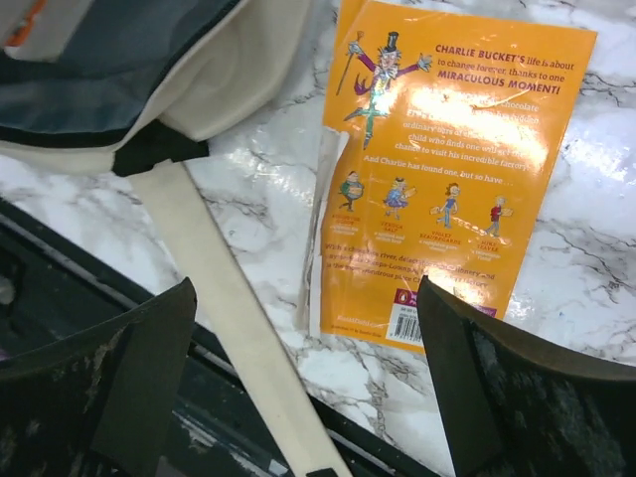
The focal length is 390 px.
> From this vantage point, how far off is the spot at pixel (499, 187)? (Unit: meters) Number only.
0.214
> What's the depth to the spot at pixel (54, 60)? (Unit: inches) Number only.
10.5
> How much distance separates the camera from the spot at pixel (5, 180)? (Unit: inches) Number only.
13.0
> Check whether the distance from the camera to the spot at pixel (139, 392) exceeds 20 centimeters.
nope
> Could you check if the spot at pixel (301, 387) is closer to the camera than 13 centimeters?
nope
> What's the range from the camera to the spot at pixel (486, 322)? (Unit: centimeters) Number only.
10.1
